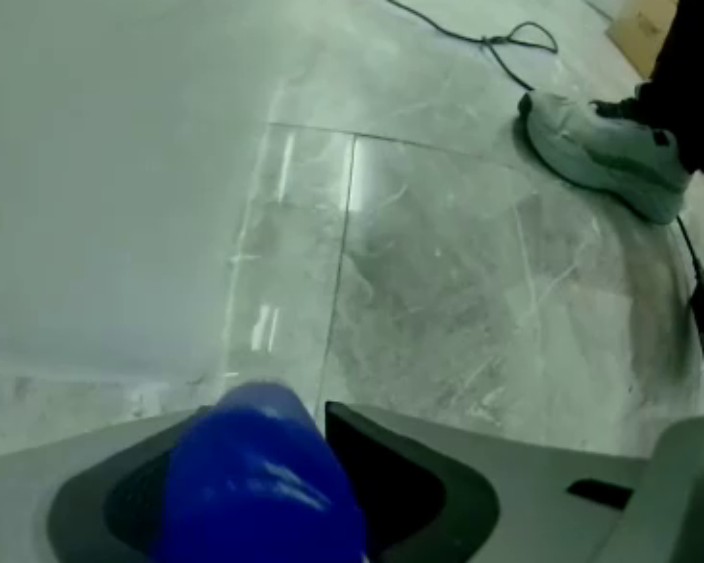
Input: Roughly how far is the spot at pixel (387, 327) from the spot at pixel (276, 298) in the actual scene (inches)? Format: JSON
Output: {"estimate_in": 4.0}
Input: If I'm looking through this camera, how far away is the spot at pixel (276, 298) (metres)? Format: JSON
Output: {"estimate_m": 0.248}
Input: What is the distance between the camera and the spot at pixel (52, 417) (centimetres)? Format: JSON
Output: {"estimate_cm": 16.2}
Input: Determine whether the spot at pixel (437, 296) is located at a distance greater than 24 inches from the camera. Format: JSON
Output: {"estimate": false}
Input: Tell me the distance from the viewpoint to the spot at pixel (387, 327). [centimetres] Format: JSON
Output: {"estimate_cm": 26.1}
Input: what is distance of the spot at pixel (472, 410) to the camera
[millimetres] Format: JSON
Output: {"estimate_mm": 256}
